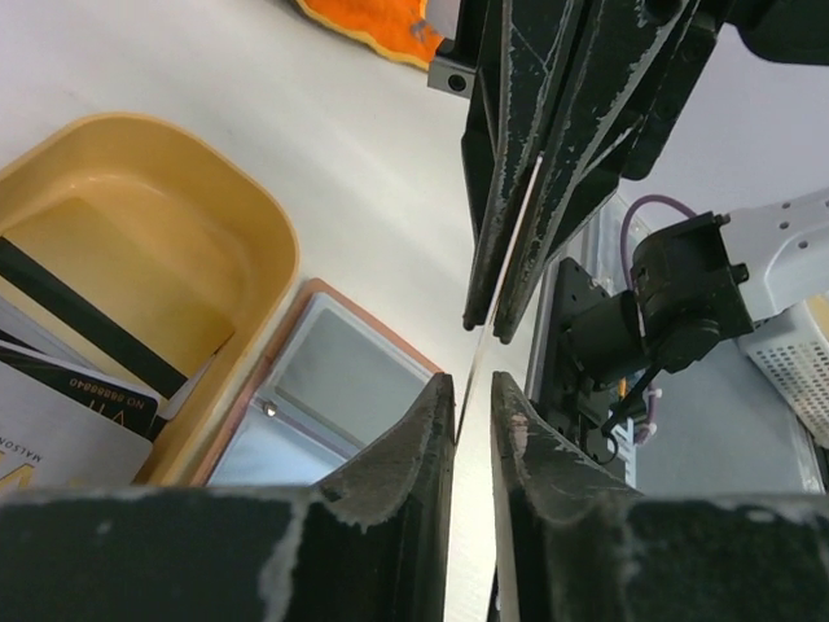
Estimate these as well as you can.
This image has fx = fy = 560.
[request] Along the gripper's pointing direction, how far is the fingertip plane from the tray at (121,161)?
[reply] 125mm.
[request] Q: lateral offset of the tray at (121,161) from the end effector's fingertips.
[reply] Left by 153mm.
